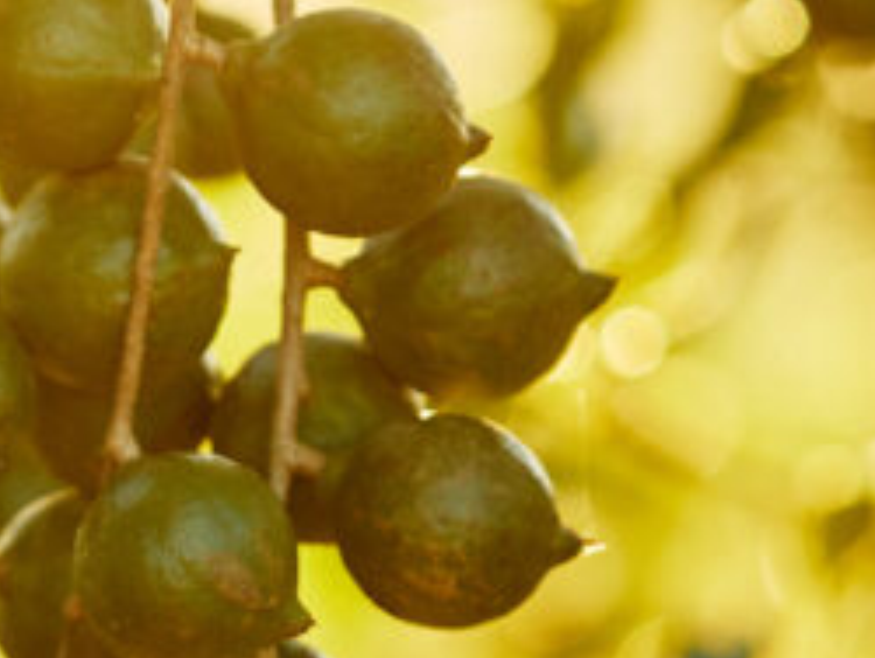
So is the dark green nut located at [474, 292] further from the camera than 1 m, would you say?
Nope
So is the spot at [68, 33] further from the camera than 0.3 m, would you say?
Yep
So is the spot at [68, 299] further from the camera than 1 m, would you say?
Nope
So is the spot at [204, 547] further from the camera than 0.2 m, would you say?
Yep
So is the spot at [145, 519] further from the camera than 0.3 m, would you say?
Yep
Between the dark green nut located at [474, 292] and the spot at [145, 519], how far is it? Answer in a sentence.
The straight-line distance between the spot at [145, 519] and the dark green nut located at [474, 292] is 67 mm.
